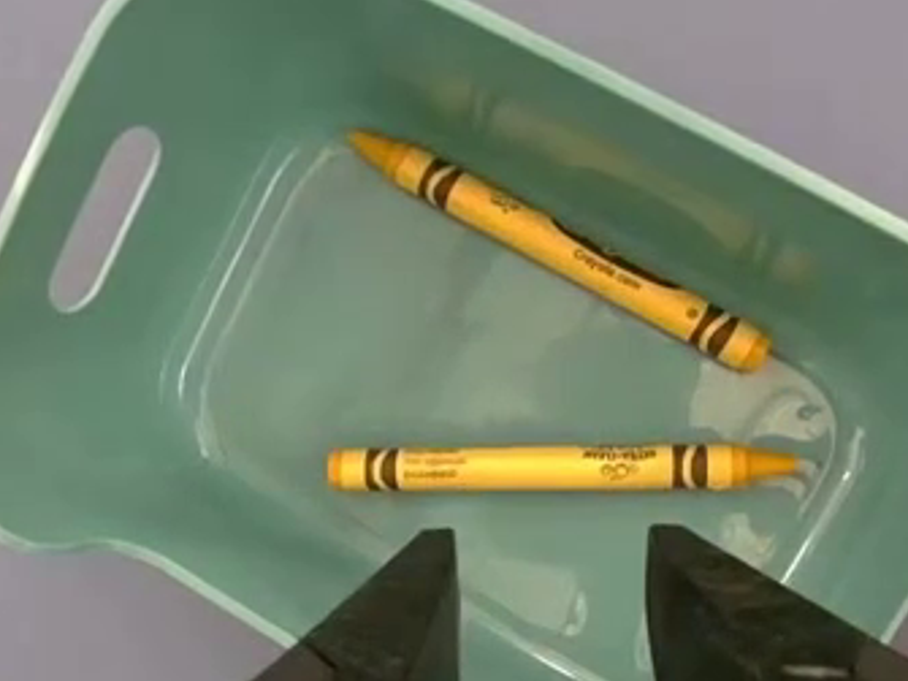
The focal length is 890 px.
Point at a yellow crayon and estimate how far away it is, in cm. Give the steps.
Location: (719, 332)
Edge pixels: (349, 136), (763, 357)
Apparent span = sqrt((763 - 349)^2 + (357 - 136)^2) = 469 px
True span: about 9.4 cm
Depth = focal length * true span / apparent span = 890 * 9.4 / 469 = 17.8 cm
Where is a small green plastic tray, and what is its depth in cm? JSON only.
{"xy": [302, 324], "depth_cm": 18.9}
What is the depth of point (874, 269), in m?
0.127
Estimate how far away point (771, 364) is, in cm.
17.4
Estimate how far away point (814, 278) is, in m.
0.144
